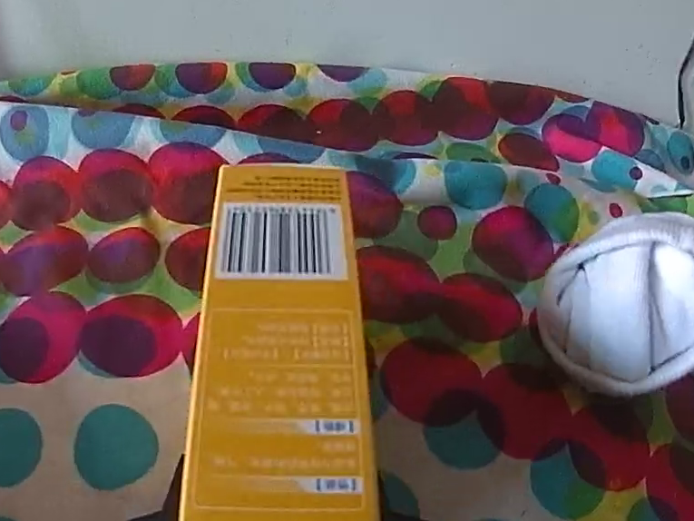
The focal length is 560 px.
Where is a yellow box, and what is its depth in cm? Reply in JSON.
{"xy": [281, 496], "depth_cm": 8.1}
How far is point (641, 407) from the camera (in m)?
0.151
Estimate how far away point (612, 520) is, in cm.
12.9
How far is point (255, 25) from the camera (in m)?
0.220
